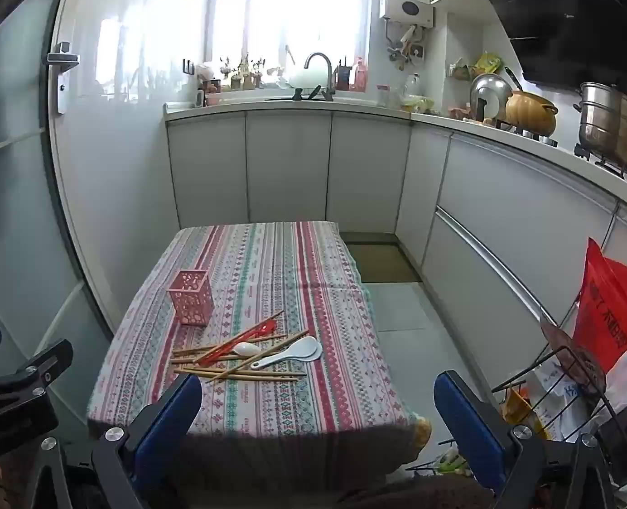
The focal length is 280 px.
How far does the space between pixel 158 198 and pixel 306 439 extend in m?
1.201

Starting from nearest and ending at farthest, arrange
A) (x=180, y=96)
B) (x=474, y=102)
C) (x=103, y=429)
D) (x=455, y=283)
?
(x=103, y=429)
(x=455, y=283)
(x=474, y=102)
(x=180, y=96)

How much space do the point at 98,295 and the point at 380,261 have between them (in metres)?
1.294

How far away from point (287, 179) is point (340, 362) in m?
1.066

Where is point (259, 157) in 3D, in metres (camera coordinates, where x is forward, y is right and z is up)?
(1.305, -0.264, 0.481)

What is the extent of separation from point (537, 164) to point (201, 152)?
4.468 ft

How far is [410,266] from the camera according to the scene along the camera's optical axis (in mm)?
1433

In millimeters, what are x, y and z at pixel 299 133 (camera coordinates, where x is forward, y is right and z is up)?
(1264, -70, 590)

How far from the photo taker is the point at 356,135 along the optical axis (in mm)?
1287

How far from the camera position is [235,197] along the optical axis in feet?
4.575

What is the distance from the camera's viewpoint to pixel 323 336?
0.563 m

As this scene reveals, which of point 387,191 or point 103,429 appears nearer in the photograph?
point 103,429

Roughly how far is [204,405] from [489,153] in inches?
39.02

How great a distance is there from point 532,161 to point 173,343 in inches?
38.00

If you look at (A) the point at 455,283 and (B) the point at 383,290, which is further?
(B) the point at 383,290

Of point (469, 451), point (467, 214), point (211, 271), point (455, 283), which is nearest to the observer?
point (469, 451)

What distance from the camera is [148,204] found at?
105.9 cm

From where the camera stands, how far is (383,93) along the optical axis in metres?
1.635

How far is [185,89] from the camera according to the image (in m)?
1.303

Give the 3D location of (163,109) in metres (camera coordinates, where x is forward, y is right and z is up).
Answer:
(1.083, -0.716, 0.728)

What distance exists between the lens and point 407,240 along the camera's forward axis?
1.418m

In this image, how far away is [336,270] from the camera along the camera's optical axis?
0.782 metres

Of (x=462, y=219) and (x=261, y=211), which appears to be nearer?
(x=462, y=219)
